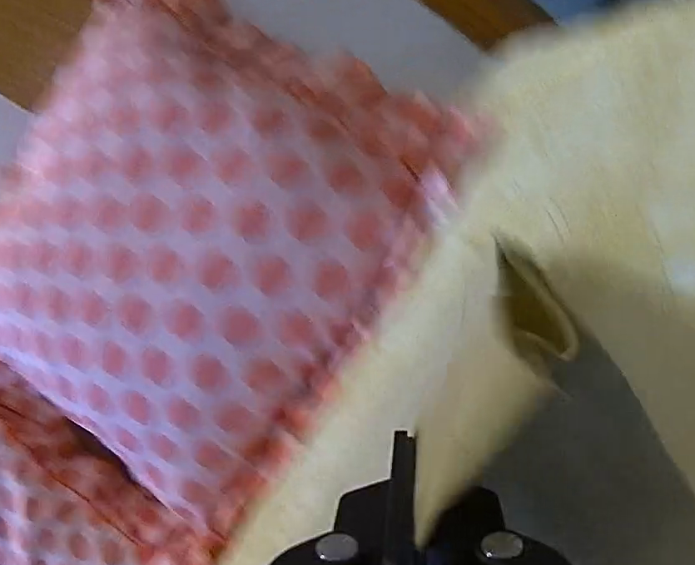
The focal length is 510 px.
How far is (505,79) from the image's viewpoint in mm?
377

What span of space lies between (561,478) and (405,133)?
325mm

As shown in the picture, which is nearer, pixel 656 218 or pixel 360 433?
pixel 656 218

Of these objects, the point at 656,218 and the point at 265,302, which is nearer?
the point at 656,218

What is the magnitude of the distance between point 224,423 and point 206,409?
1.8cm

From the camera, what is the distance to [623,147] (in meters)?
0.200

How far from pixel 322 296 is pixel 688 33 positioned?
284 millimetres

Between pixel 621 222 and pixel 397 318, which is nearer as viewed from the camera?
pixel 621 222

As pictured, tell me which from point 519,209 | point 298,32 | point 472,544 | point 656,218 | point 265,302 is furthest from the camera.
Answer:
point 298,32

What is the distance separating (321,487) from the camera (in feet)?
0.909

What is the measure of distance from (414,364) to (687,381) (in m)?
0.150

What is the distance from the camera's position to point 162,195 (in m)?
0.368

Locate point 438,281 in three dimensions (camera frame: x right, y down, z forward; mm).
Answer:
(51, -1, 289)

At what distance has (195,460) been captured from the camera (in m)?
0.390

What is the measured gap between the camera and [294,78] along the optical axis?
0.431 metres

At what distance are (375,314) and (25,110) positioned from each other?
46.8cm

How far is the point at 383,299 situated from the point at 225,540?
24.4 cm

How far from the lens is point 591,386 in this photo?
14.6 centimetres

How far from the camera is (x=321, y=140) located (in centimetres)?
37.2

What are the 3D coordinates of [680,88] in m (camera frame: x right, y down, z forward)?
(0.141, -0.089, 0.179)

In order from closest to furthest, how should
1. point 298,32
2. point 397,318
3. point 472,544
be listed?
point 472,544 < point 397,318 < point 298,32

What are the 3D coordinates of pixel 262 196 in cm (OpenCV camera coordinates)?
(-6.1, -6.1, 36.1)

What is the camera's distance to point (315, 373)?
1.231 feet
